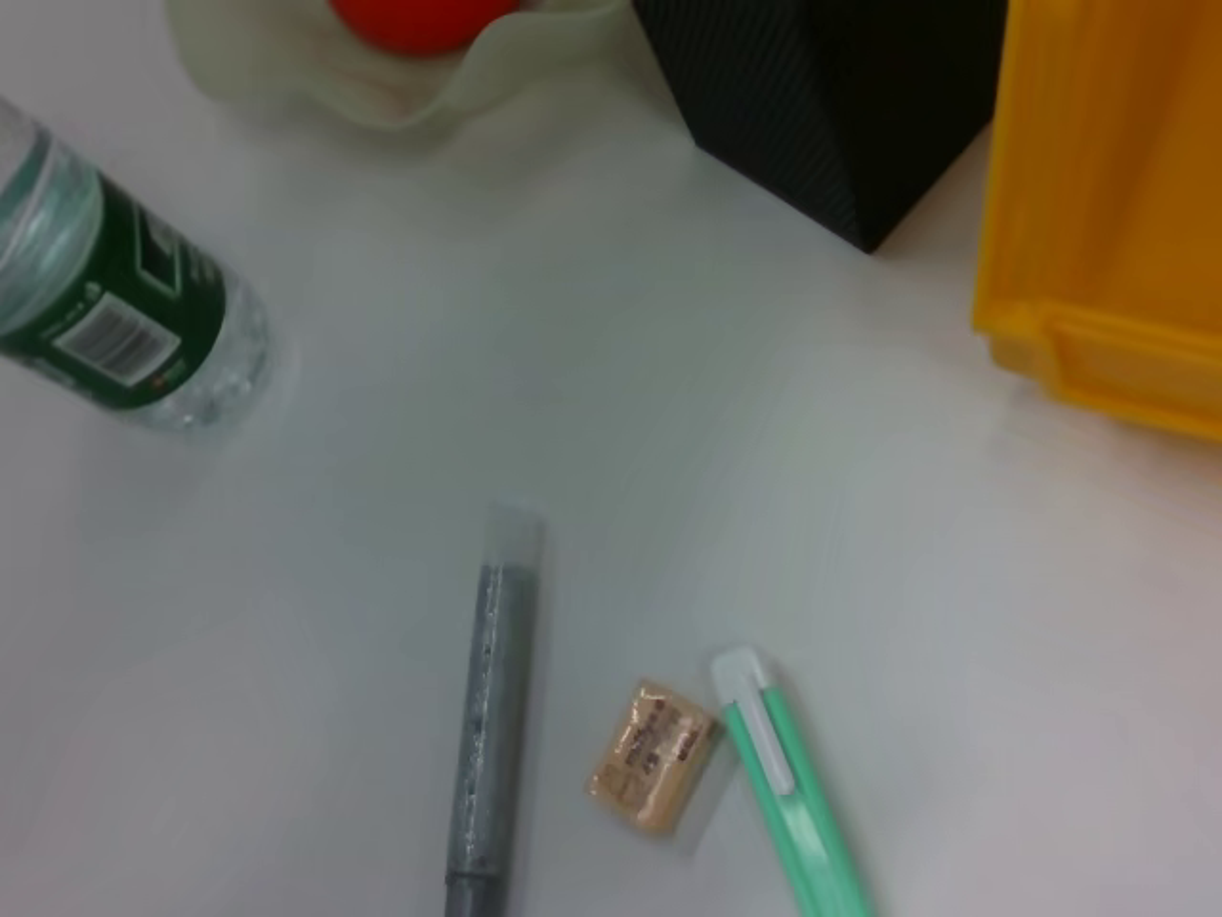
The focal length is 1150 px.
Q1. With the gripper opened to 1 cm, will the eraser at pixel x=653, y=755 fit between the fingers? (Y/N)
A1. N

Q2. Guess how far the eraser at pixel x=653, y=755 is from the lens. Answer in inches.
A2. 11.3 in

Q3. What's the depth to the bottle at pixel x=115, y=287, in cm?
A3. 31.9 cm

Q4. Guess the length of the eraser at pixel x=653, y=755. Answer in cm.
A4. 3.3 cm

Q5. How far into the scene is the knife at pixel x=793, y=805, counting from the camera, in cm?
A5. 27.3 cm

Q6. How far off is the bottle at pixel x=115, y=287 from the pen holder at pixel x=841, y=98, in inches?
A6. 7.8 in

